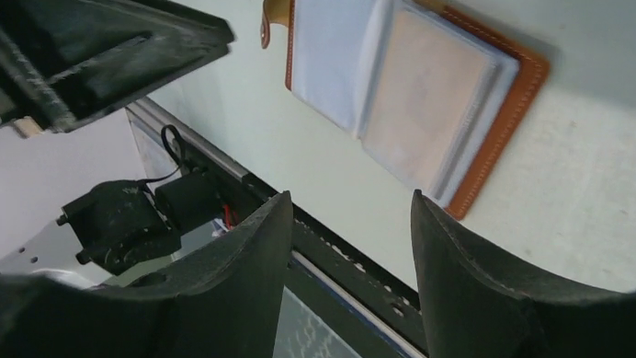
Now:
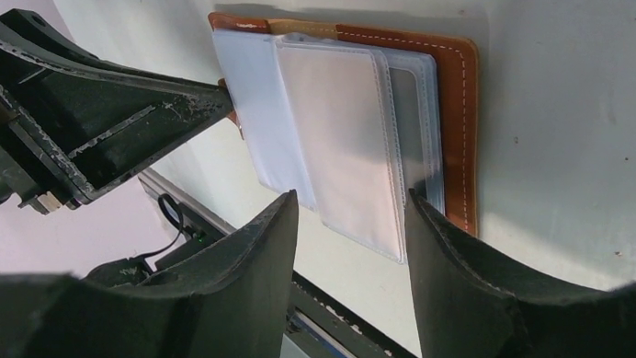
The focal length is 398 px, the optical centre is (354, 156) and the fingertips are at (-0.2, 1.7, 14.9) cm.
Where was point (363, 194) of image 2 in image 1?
[420, 143]
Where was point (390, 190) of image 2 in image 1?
[446, 149]
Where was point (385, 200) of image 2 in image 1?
[441, 154]
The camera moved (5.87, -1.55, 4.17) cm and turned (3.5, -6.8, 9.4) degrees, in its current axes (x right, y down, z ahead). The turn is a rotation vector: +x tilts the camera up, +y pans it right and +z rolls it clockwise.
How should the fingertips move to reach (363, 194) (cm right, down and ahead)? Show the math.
In image 1: (420, 143)
Lens distortion: small
With the camera's turn undone = (420, 143) rotated by (-3.5, 6.8, -9.4) degrees = (468, 152)
Parallax in x = 468 − 363 = 105 px
Pixels from centre = 468 − 354 = 114 px
Depth = (focal length × move right − pixels from centre × move ahead) ÷ parallax = (398 × 5.87 − 114 × 4.17) ÷ 105 = (2336.26 − 475.38) ÷ 105 = 1860.88 ÷ 105 = 17.7 cm
Right of the camera = (x − centre x) × depth ÷ focal length = (363 − 354) × 17.7 ÷ 398 = 0.4 cm
Down from the camera = (y − centre y) × depth ÷ focal length = (194 − 156) × 17.7 ÷ 398 = 1.7 cm
From the fingertips = (right, down, depth) − fingertips = (0.4, 1.7, 17.7) − (-0.2, 1.7, 14.9) = (0.6, 0.0, 2.8) cm
Between the fingers? no
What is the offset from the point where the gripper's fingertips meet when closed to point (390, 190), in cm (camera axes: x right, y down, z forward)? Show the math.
In image 1: (446, 149)
Lens distortion: small
With the camera's turn undone = (446, 149) rotated by (-3.5, 6.8, -9.4) degrees = (497, 154)
Parallax in x = 497 − 390 = 107 px
Pixels from centre = 497 − 354 = 143 px
Depth = (focal length × move right − pixels from centre × move ahead) ÷ parallax = (398 × 5.87 − 143 × 4.17) ÷ 107 = (2336.26 − 596.31) ÷ 107 = 1739.95 ÷ 107 = 16.3 cm
Right of the camera = (x − centre x) × depth ÷ focal length = (390 − 354) × 16.3 ÷ 398 = 1.5 cm
Down from the camera = (y − centre y) × depth ÷ focal length = (190 − 156) × 16.3 ÷ 398 = 1.4 cm
From the fingertips = (right, down, depth) − fingertips = (1.5, 1.4, 16.3) − (-0.2, 1.7, 14.9) = (1.7, -0.3, 1.4) cm
Between the fingers? maybe
